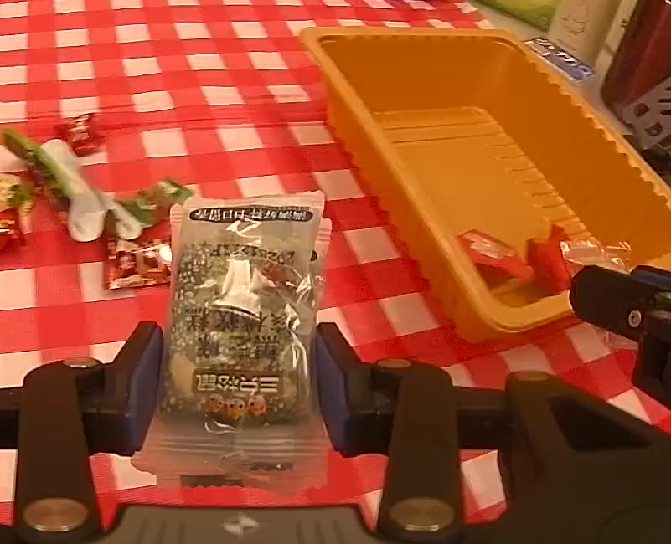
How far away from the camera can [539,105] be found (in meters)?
0.489

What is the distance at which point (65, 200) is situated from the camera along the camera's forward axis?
332 millimetres

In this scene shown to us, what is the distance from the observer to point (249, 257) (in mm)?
160

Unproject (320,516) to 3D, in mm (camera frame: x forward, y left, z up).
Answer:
(65, 1, -27)

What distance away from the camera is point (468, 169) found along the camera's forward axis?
474 mm

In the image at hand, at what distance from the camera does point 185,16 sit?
53.7 centimetres

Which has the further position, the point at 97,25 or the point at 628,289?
the point at 97,25

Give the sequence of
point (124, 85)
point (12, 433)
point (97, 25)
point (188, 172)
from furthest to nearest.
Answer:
point (97, 25)
point (124, 85)
point (188, 172)
point (12, 433)

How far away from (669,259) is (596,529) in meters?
0.344

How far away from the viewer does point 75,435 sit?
7.8 cm

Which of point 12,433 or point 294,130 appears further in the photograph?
point 294,130

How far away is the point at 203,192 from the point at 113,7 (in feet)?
0.878

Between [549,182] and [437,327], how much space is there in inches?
7.67

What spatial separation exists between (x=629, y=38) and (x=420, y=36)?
26.5cm

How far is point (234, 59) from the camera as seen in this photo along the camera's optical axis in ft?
1.662

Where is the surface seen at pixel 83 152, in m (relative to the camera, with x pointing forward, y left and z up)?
(0.387, 0.167, 0.078)

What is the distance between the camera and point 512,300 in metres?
0.391

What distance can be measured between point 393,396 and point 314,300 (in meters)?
0.056

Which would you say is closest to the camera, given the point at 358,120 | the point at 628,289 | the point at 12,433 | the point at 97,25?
the point at 12,433

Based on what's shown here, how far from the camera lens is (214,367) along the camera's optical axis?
5.68 inches

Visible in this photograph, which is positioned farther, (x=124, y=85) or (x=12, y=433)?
(x=124, y=85)

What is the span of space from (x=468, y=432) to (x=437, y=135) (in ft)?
1.376

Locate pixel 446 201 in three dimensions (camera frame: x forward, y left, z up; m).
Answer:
(0.444, -0.080, 0.049)
